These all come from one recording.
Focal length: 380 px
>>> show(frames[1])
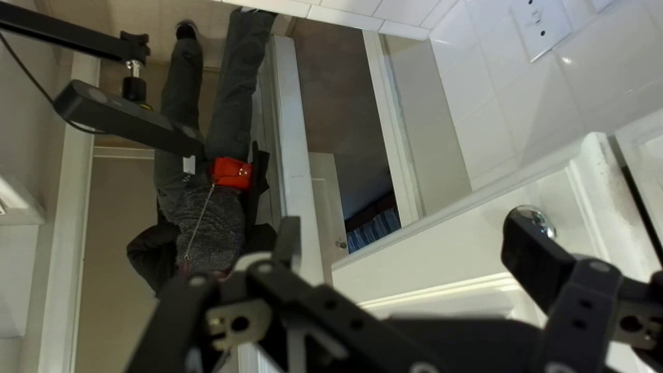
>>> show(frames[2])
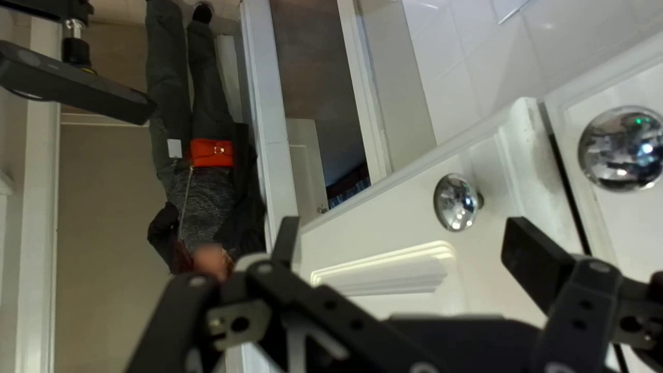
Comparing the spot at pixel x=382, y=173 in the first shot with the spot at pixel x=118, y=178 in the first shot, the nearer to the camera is the spot at pixel x=118, y=178 in the first shot.
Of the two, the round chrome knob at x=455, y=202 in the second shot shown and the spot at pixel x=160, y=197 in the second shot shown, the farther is the spot at pixel x=160, y=197 in the second shot shown.
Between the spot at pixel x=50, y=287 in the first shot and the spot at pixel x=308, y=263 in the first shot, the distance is 108 cm.
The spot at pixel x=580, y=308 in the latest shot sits 9 cm from the camera.
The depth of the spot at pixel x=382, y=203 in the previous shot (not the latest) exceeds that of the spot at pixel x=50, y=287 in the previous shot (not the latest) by 336 cm.
